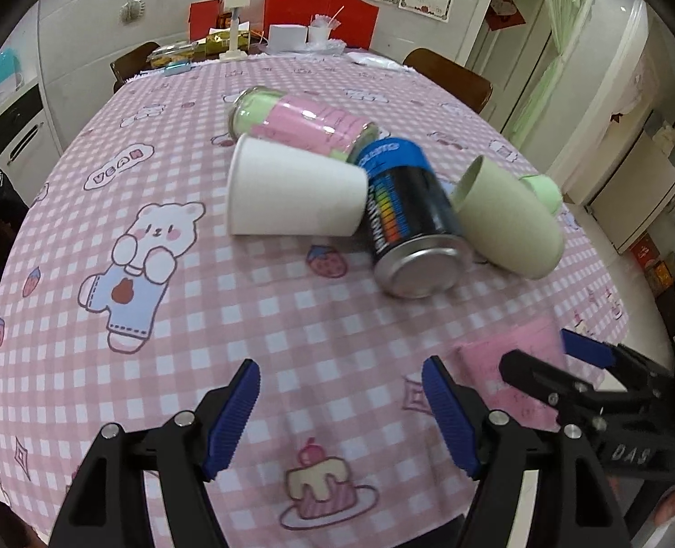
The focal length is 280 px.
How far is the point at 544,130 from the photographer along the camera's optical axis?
150.1 centimetres

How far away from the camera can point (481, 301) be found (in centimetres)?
20.3

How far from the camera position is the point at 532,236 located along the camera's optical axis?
7.01 inches

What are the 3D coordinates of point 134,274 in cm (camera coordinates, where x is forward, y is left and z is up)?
(16.3, 14.7, 0.2)

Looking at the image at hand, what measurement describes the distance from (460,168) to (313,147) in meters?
0.218

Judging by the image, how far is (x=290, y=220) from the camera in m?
0.173

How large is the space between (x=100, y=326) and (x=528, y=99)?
2.501 meters

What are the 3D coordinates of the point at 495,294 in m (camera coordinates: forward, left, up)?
(0.210, -0.135, -0.016)

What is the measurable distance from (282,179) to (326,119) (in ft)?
0.285

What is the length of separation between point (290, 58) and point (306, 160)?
62.1cm

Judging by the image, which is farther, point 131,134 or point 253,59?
point 253,59

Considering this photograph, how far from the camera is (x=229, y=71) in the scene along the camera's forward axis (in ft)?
1.453

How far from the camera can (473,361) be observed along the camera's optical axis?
16.6cm

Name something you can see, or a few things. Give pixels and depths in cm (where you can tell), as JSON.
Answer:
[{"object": "white paper cup", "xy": [292, 200], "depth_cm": 16.4}, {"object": "pink-lined glass jar", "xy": [301, 119]}]

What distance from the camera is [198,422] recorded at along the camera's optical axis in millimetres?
67

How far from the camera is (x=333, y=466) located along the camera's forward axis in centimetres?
12.2

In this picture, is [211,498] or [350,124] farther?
[350,124]

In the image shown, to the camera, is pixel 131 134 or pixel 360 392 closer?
pixel 360 392
